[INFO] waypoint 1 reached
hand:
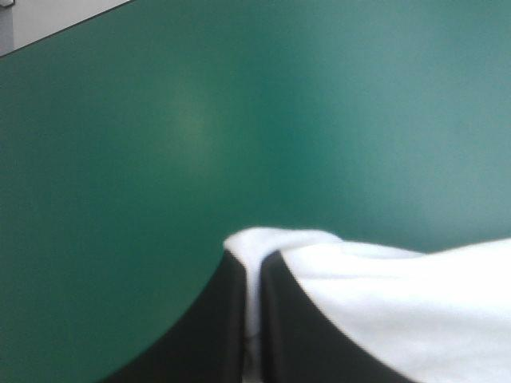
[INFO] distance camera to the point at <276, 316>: 8.0 cm.
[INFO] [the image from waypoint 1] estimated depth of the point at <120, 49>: 32.7 cm.
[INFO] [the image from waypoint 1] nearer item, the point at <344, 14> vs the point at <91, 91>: The point at <344, 14>.
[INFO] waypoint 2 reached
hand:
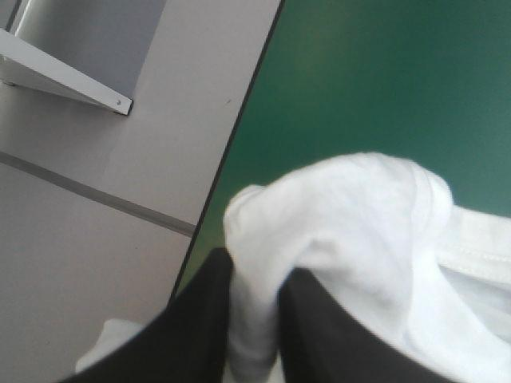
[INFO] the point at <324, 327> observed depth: 7.6 cm.
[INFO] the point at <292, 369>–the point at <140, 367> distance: 3.7 cm.
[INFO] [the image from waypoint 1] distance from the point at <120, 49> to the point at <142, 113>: 6.4 cm.
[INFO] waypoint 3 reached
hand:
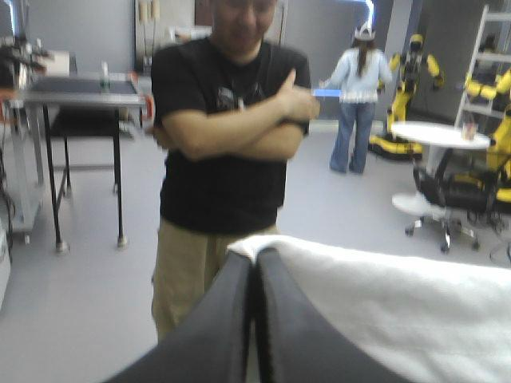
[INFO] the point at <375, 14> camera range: 493.7 cm.
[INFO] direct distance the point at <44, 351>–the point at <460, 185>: 265.8 cm.
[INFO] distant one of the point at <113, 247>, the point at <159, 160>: The point at <159, 160>.
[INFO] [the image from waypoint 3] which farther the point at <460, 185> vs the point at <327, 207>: The point at <327, 207>.
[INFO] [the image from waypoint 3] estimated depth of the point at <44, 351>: 165.8 cm.
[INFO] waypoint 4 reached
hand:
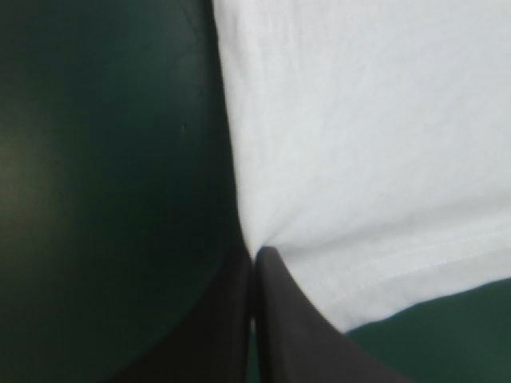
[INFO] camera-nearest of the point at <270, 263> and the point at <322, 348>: The point at <322, 348>.
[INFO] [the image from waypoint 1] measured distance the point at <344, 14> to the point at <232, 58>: 8.2 cm.
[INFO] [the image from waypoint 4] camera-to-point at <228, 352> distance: 6.7 cm.
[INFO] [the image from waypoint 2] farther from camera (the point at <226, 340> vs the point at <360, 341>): The point at <226, 340>.
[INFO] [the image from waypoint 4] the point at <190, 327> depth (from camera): 7.5 cm.
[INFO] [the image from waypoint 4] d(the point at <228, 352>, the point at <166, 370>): 1.1 cm.
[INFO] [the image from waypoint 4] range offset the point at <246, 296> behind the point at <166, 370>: 3.2 cm.
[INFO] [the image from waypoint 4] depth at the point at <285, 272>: 9.9 cm.
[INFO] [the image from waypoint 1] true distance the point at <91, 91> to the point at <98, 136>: 4.2 cm.
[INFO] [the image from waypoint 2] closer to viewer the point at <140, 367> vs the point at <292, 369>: The point at <140, 367>.
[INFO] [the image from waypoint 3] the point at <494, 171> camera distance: 279.3 cm.
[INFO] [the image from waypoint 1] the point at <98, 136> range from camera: 31.8 cm.
